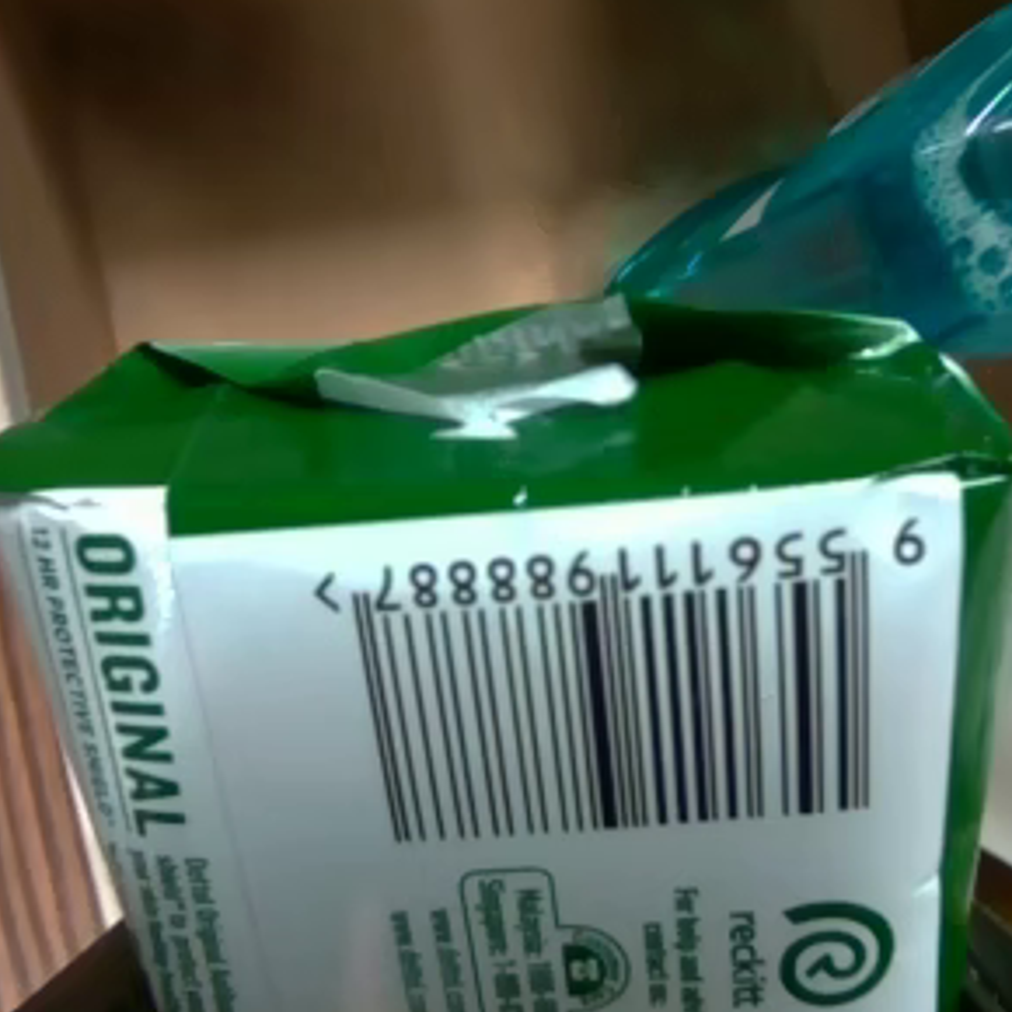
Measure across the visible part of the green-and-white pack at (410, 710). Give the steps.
True size ≈ 4.8 cm
Opposite edges: (57, 710), (985, 710)
Size in pixels = 985 - 57 = 928 px
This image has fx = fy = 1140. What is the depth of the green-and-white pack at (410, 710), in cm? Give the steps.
Distance from the camera = focal length * true size / size in pixels = 1140 * 4.8 / 928 = 5.9 cm
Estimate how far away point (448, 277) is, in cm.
23.3
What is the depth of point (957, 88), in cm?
11.6
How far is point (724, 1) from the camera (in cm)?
24.6
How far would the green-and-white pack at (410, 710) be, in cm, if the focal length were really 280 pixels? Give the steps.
Distance from the camera = focal length * true size / size in pixels = 280 * 4.8 / 928 = 1.4 cm
